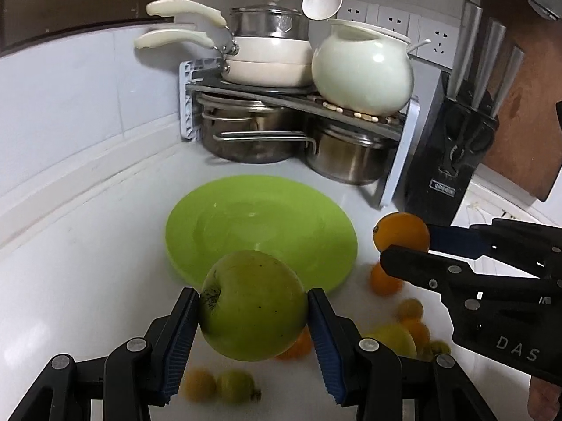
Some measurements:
Query: What camera-frame translation would place the knife block near (x=458, y=134) exactly where the green plate near (x=278, y=217) is (left/right, up/down, forward/back)? Give it in centimetres. Count right and up and forward as positive.
Result: [-23.2, -10.7, +8.7]
Query: In the picture, would the green apple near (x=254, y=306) be moved right or left to get to the knife block near (x=458, y=134)?
Result: right
Query: would the green apple travel farther from the camera or closer to it on its way to the knife block near (x=458, y=134)?
Result: farther
Query: which direction in depth does the knife block near (x=458, y=134) travel to get to the pot rack near (x=200, y=75): farther from the camera or closer to it?
Result: farther
Query: In relation to the knife block near (x=458, y=134), is the pot rack near (x=200, y=75) right or left in the image?
Result: left
Query: Quick check: is the green apple narrow enough for fingers that open to 2 cm? (Y/N)
Result: N.
Query: Up or down in the image: which way must the green apple move to reach the knife block near (x=458, y=134)?
Result: up
